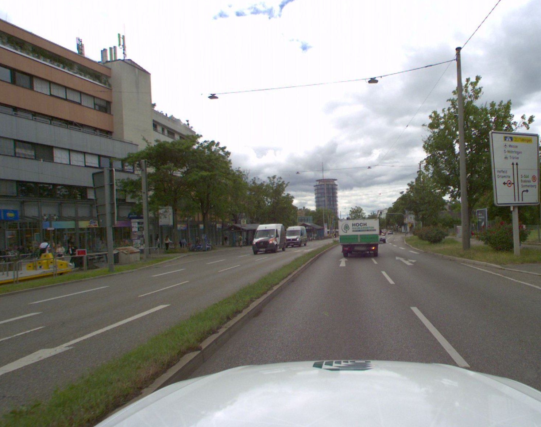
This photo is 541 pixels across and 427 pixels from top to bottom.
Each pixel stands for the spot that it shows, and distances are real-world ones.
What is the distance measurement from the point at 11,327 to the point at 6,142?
36691 millimetres

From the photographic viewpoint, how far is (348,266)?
14.5m

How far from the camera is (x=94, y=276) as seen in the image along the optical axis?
18.7 metres

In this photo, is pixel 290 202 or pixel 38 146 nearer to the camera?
pixel 38 146

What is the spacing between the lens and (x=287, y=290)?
913cm

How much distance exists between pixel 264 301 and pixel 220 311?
1696 millimetres

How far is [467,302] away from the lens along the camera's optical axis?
6433 mm

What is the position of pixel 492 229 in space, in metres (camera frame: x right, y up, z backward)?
(10.84, -0.78, -15.52)

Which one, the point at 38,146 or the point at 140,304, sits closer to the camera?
the point at 140,304

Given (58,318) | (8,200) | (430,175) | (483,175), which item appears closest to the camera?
(58,318)

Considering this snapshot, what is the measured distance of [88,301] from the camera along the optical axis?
10377 millimetres

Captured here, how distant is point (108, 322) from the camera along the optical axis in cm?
720

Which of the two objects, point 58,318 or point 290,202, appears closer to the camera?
point 58,318

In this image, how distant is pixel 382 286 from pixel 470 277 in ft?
10.3

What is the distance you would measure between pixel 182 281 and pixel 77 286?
15.4 ft

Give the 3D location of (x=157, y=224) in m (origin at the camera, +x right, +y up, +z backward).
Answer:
(-14.81, -1.58, -52.69)

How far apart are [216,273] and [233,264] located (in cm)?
519

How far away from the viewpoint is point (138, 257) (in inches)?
1125

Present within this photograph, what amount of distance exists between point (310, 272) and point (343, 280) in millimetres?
2580

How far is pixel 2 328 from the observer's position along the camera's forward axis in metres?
7.78

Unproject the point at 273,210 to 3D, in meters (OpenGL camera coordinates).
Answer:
(1.43, 0.49, -74.87)

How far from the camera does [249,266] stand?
59.1ft

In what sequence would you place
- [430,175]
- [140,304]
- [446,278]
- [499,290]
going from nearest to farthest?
[499,290] < [140,304] < [446,278] < [430,175]
